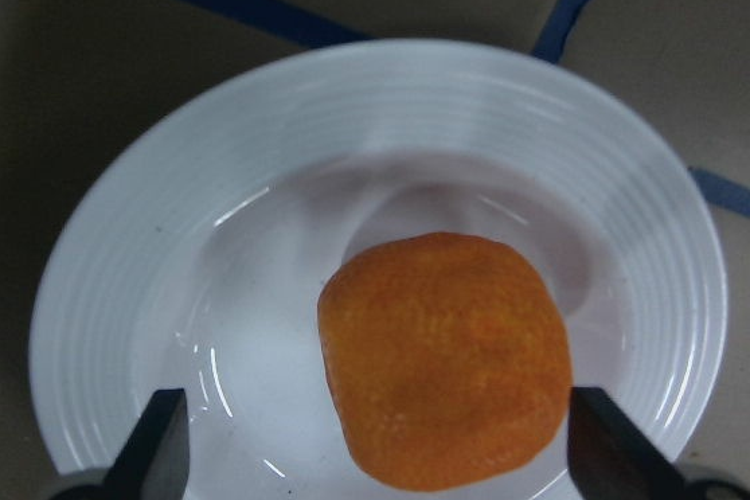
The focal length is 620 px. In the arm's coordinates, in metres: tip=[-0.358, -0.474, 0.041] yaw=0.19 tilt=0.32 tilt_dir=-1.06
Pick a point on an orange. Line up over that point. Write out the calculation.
Orange: at (444, 339)
Going straight down, the gripper lands at: (371, 404)
Error right in the image ≈ 0.012 m
Error up in the image ≈ 0.032 m
Image right, in the arm's axes = (cos(yaw), sin(yaw)) = (cos(0.19), sin(0.19)) = (0.982, 0.189)
Image up, in the arm's axes = (-sin(yaw), cos(yaw)) = (-0.189, 0.982)
Move = error right × image right + error up × image up = 0.012 × (0.982, 0.189) + 0.032 × (-0.189, 0.982) = (0.006, 0.034) m
Goal = tip + move = (-0.358, -0.474) + (0.006, 0.034) = (-0.352, -0.440) m
Distance to move = √(0.006² + 0.034²) = 0.035 m
Lined up before the move (within 0.02 m)? 0.035 ≥ 0.02, so no
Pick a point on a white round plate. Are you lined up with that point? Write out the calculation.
White round plate: at (190, 266)
Going straight down, the gripper lands at: (371, 404)
Error right in the image ≈ -0.046 m
Error up in the image ≈ 0.023 m
Image right, in the arm's axes = (cos(yaw), sin(yaw)) = (cos(0.19), sin(0.19)) = (0.982, 0.189)
Image up, in the arm's axes = (-sin(yaw), cos(yaw)) = (-0.189, 0.982)
Move = error right × image right + error up × image up = -0.046 × (0.982, 0.189) + 0.023 × (-0.189, 0.982) = (-0.050, 0.014) m
Goal = tip + move = (-0.358, -0.474) + (-0.050, 0.014) = (-0.408, -0.460) m
Distance to move = √((-0.050)² + 0.014²) = 0.052 m
Lined up (within 0.02 m)? 0.052 ≥ 0.02, so no
